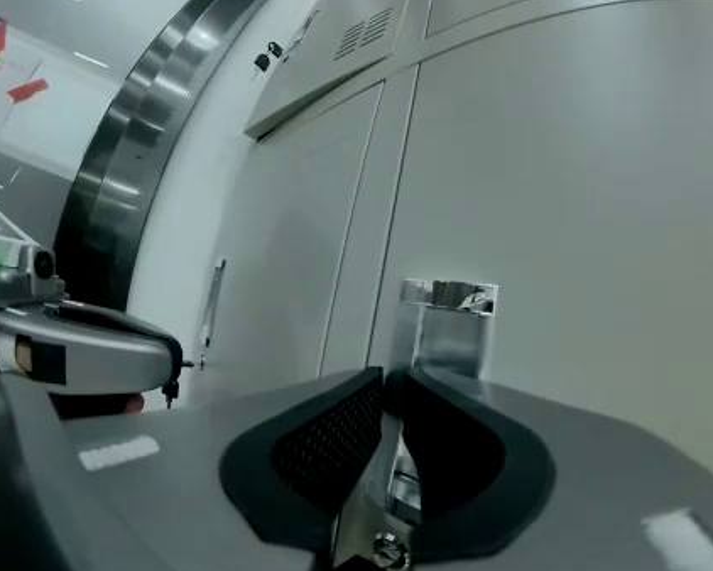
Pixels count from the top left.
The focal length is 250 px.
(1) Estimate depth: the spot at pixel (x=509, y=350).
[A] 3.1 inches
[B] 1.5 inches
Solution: [A] 3.1 inches
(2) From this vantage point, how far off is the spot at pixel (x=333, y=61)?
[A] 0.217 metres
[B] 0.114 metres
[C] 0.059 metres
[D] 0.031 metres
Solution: [A] 0.217 metres
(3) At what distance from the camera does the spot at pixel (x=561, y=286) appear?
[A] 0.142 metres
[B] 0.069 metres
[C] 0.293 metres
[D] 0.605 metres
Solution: [B] 0.069 metres
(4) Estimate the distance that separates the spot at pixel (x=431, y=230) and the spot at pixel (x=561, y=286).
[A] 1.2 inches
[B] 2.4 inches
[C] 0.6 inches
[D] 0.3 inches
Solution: [B] 2.4 inches
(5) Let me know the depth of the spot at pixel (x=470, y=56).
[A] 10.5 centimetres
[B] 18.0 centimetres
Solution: [A] 10.5 centimetres
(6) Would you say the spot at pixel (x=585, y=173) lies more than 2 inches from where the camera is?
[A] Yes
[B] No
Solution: [A] Yes
